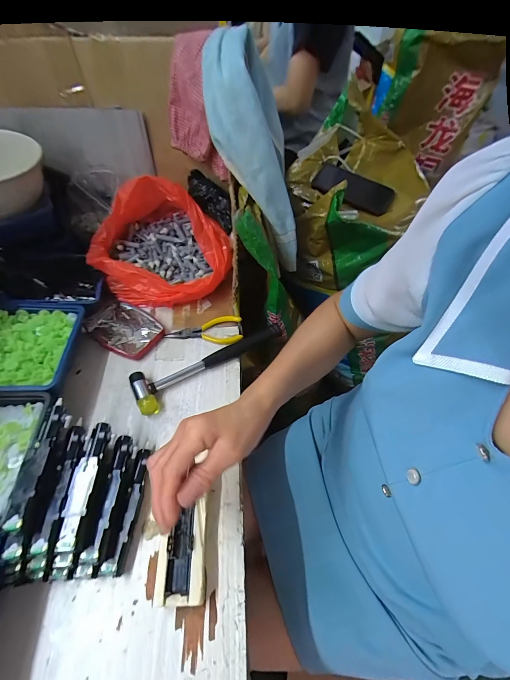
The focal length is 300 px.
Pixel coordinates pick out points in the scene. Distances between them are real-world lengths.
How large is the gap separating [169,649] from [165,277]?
1.619ft

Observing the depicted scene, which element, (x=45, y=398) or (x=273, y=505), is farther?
(x=273, y=505)

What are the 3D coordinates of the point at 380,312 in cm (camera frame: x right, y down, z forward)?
(12.7, -2.8, 30.4)

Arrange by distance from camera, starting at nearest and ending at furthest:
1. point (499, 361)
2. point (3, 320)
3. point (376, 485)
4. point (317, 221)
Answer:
point (499, 361) → point (376, 485) → point (3, 320) → point (317, 221)

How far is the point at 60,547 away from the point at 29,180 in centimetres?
45.5

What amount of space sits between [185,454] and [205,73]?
48.3cm

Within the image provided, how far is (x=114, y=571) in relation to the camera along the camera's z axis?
29.2 centimetres

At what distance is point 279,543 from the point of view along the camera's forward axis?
44.7 cm

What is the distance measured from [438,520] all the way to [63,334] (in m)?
0.48

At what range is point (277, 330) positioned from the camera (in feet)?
1.57

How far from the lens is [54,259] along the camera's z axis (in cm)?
51.3

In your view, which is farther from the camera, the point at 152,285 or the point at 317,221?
the point at 317,221

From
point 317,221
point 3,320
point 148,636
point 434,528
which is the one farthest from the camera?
point 317,221

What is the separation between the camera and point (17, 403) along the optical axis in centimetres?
35.9

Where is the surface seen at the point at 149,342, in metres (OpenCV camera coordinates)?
(-0.165, 0.003, 0.470)

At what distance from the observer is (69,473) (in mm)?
306

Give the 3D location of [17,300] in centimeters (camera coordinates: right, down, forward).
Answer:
(-35.0, -5.8, 44.3)

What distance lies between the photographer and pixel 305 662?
371mm

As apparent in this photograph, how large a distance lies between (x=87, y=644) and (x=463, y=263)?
0.45 metres

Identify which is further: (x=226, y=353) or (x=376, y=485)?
(x=226, y=353)

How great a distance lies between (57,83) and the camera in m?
0.48

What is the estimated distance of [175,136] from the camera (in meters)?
0.49

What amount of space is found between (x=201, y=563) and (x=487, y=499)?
0.829 feet
